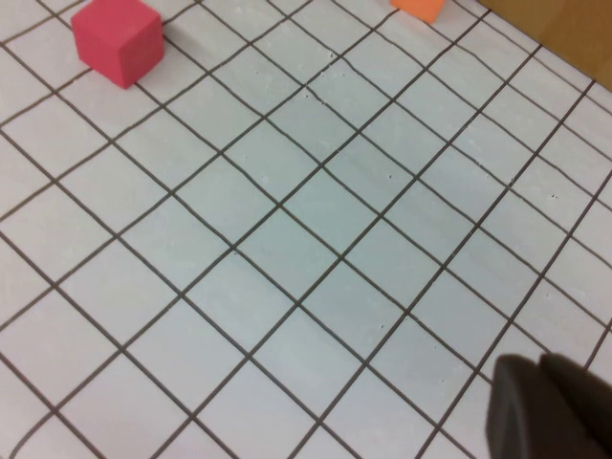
Which is the far one, the point at (x=165, y=386) or the point at (x=597, y=226)? Use a full sentence. As for the point at (x=165, y=386) and the point at (x=597, y=226), the farther away is the point at (x=597, y=226).
What's the distance from my viewpoint to the red cube at (x=118, y=39)? [centimeters] Use a full sentence. The distance between the lens and the red cube at (x=118, y=39) is 32.9 cm.
How far from the camera would you say the point at (x=22, y=125) is? [centimeters] Use a full sentence. In this image, the depth of the point at (x=22, y=125) is roughly 33.3 cm.
Where along the depth axis is the point at (x=486, y=96), counting from the camera? [centimeters] Use a full sentence. The picture puts the point at (x=486, y=96) at a depth of 41.2 cm.
From where the camera stands, is the point at (x=603, y=145) or the point at (x=232, y=300) closer? Use a full sentence. From the camera's viewpoint, the closer of the point at (x=603, y=145) and the point at (x=232, y=300) is the point at (x=232, y=300).
how far away is the point at (x=348, y=109) from the camera in this shot
[centimeters] Use a full sentence. The camera is separated from the point at (x=348, y=109) by 38.3 cm.
